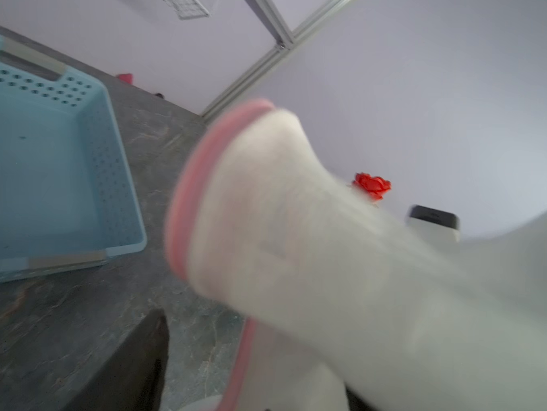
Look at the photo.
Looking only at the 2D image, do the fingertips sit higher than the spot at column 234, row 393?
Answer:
Yes.
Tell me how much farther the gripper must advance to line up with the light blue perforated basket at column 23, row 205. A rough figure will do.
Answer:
Still 23 cm.
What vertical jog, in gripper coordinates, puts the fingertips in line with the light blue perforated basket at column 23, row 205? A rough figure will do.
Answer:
It's 11 cm down.
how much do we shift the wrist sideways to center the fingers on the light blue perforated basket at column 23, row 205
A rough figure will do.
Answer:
30 cm left, roughly.
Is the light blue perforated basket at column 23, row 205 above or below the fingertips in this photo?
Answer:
In the photo, the light blue perforated basket at column 23, row 205 is above the fingertips.
